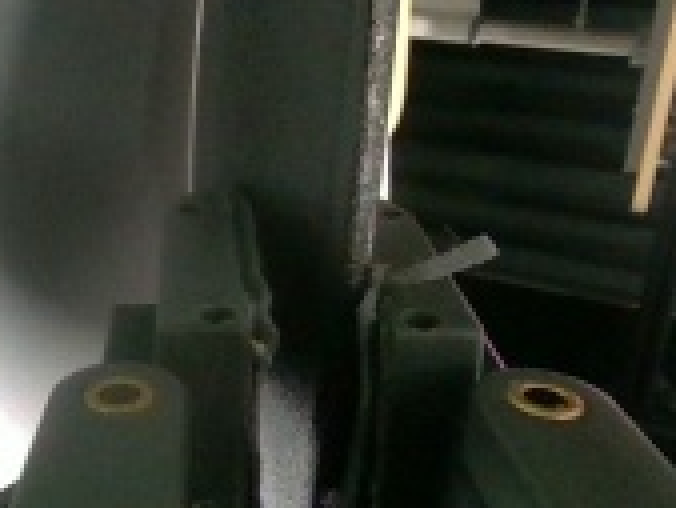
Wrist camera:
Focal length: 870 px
Identify the one closer to the camera: pixel (570, 46) or pixel (622, 378).
Pixel (622, 378)
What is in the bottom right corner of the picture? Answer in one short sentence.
It is a dark part of the gripper with a hole in it.
How far is the spot at (310, 46) from where the picture was taken? Round it. Say it as you would aloud.
Nine centimetres
Say the depth of pixel (530, 54). Round it. Say it as you would aloud.
One hundred eighty-five centimetres
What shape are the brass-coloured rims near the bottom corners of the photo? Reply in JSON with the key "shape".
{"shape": "round"}
Determine the distance from pixel (622, 378) to the spot at (310, 46). Round it. Say it as you would aloud.
One hundred forty-one centimetres
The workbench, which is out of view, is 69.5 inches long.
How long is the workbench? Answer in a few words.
69.5 inches
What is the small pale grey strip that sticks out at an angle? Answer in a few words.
Possibly a loose piece of tape
